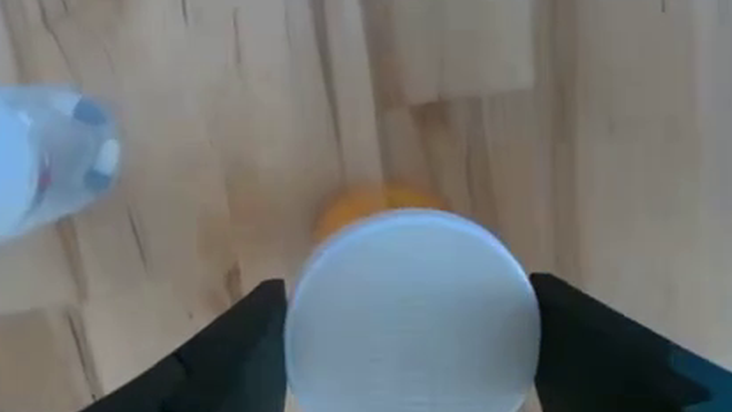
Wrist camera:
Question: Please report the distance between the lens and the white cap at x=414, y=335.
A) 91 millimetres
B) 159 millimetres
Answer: A) 91 millimetres

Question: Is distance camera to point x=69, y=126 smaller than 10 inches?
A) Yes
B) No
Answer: A) Yes

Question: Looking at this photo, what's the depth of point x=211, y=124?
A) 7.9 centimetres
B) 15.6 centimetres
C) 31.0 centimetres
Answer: B) 15.6 centimetres

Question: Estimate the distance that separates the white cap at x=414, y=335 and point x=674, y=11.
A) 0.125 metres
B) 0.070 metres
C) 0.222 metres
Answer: A) 0.125 metres

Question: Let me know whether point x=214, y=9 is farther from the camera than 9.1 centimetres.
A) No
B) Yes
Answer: B) Yes

